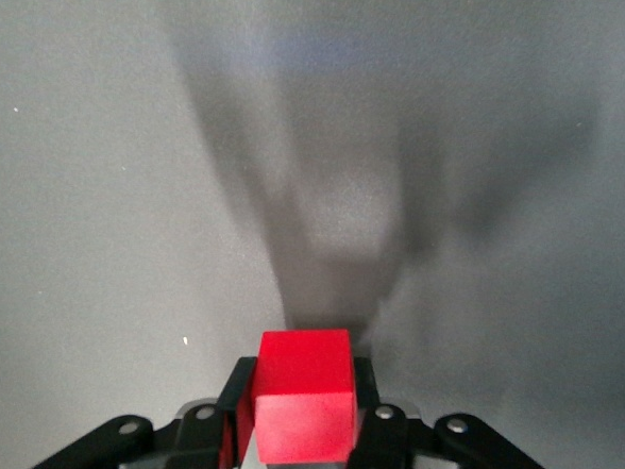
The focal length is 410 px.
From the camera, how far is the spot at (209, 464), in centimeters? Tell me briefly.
The z-distance from the camera to the spot at (209, 464) is 8.9cm.
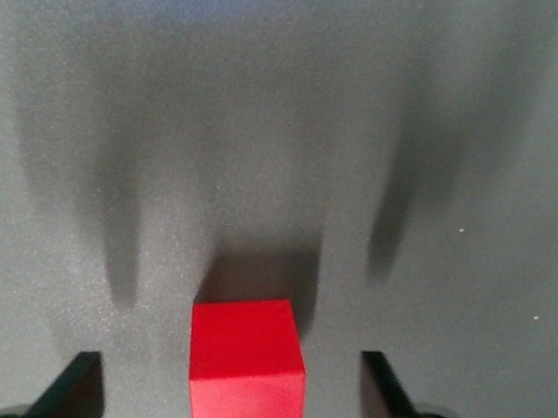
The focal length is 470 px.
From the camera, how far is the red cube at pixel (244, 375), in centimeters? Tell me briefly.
The z-distance from the camera to the red cube at pixel (244, 375) is 13.4cm.
